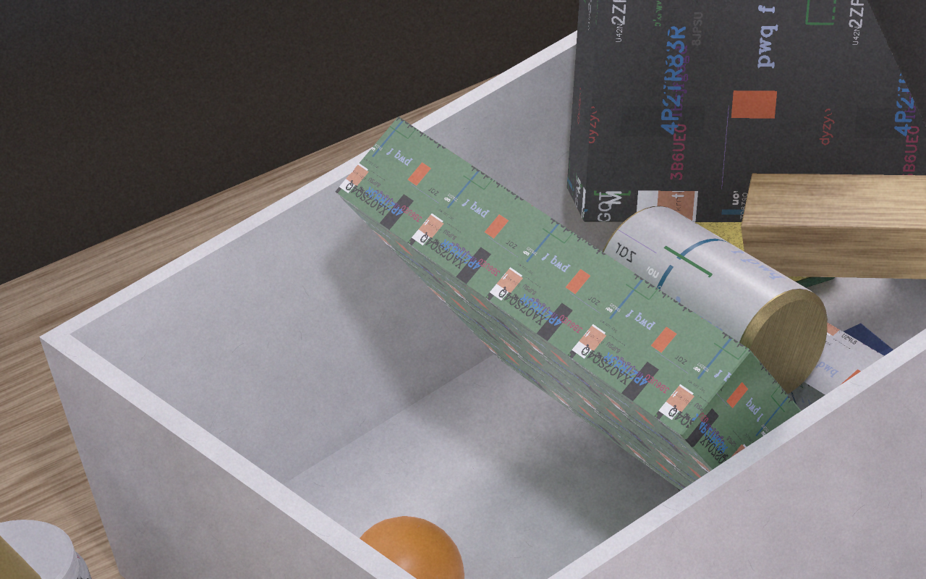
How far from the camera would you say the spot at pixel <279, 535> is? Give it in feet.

5.1 feet

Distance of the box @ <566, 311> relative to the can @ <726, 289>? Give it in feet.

0.4 feet

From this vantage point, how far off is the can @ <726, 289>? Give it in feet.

5.4 feet

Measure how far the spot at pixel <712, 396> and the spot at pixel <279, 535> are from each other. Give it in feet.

0.8 feet

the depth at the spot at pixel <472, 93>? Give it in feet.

6.0 feet

